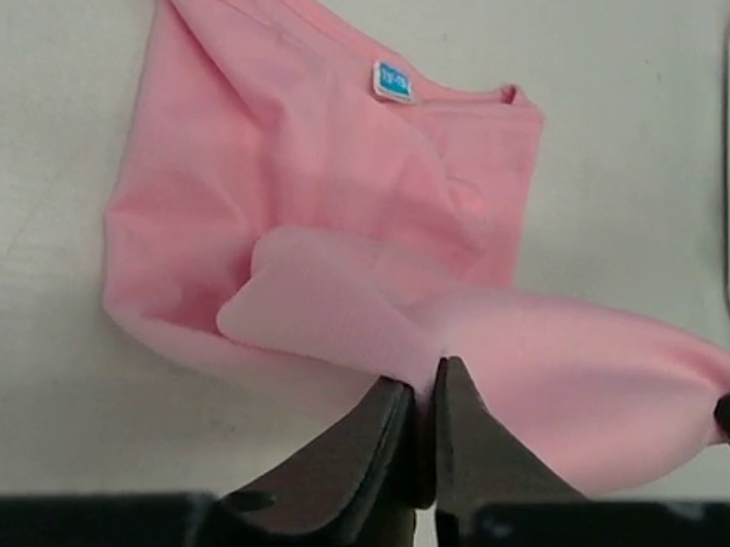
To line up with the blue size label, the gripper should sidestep left.
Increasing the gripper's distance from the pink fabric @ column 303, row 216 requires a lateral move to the right.
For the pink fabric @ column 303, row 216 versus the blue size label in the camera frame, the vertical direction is down.
